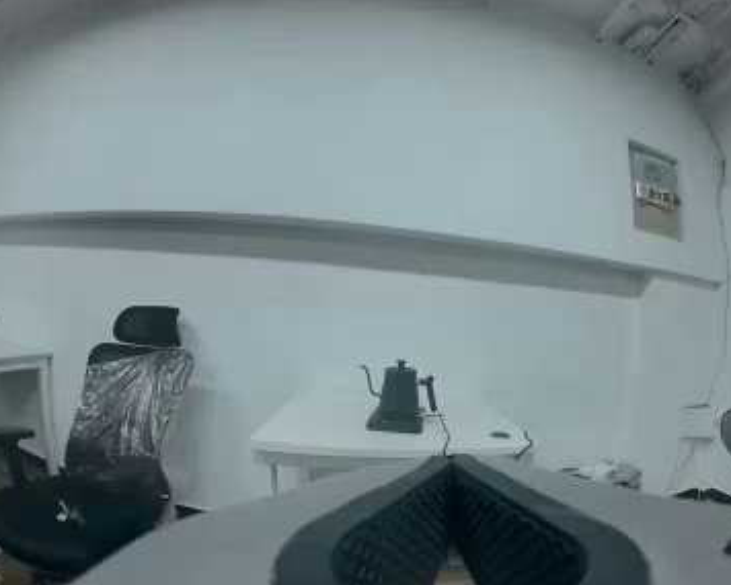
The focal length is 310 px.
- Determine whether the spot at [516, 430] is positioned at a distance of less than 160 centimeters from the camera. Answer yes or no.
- yes
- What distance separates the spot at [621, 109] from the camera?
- about 124.5 centimeters
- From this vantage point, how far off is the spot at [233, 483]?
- about 133.0 centimeters
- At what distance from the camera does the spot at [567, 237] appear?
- about 119.7 centimeters
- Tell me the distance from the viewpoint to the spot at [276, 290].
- about 139.3 centimeters
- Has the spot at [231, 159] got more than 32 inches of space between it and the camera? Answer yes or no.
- yes
